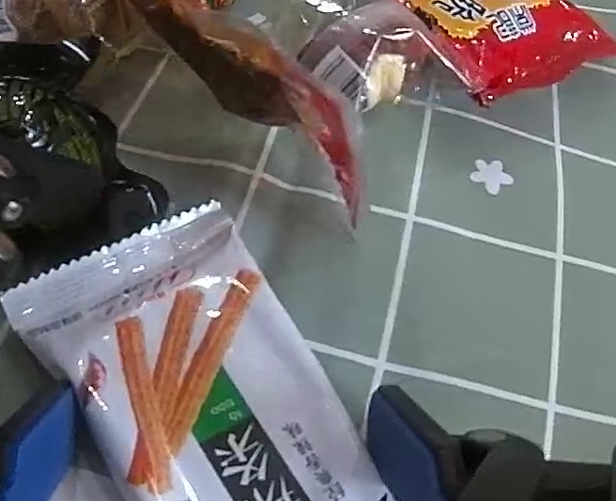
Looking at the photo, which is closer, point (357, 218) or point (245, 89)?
point (245, 89)

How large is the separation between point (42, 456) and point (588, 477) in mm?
86

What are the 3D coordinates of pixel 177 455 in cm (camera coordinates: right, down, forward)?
(-2.7, 4.4, 14.5)

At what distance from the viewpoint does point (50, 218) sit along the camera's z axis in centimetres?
15.4

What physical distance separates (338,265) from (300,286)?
0.041 ft

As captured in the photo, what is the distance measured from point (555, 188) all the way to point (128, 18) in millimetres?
143

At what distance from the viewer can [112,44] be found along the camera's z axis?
7.59 inches

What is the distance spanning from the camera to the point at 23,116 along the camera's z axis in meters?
0.17

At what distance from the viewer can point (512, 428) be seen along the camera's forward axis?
0.17 metres

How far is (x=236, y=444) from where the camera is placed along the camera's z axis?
0.15 metres

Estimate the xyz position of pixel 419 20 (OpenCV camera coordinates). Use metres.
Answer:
(0.036, -0.071, 0.210)

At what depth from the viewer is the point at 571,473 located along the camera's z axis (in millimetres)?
89

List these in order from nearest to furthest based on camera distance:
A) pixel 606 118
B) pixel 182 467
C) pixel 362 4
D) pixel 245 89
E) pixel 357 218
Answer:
pixel 182 467, pixel 245 89, pixel 357 218, pixel 362 4, pixel 606 118

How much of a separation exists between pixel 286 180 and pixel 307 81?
0.162ft

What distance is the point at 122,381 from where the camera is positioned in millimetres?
143

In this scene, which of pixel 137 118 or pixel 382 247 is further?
pixel 137 118

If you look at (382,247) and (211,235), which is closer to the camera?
(211,235)

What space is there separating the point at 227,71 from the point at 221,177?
0.137 feet

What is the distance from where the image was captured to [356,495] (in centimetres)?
14.2

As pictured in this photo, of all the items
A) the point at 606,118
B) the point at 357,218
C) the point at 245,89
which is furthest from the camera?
the point at 606,118

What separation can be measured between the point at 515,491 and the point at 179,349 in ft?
0.27

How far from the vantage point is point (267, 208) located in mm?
201

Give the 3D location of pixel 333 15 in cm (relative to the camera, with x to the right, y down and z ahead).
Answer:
(0.9, -7.4, 21.4)
